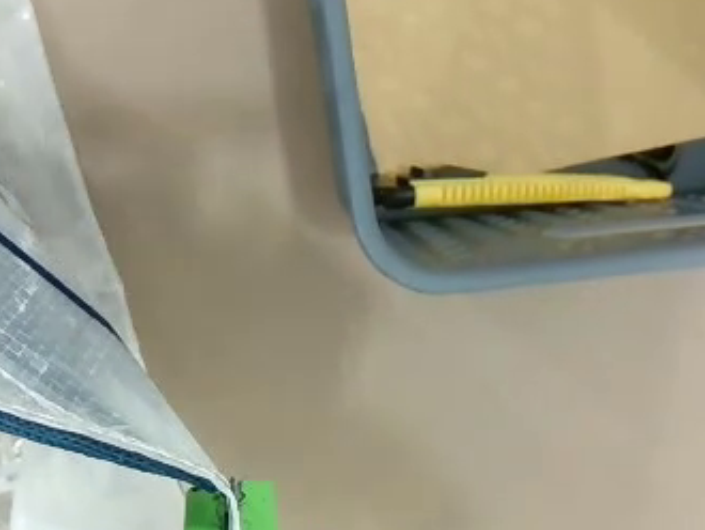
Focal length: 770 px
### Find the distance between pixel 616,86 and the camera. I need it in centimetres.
31.7 centimetres

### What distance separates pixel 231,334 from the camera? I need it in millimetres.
337 millimetres

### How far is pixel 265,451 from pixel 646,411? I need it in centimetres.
19.2 centimetres

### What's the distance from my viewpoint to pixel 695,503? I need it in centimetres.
38.1 centimetres

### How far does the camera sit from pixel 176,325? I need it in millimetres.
334 millimetres

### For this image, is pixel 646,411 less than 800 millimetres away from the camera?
yep

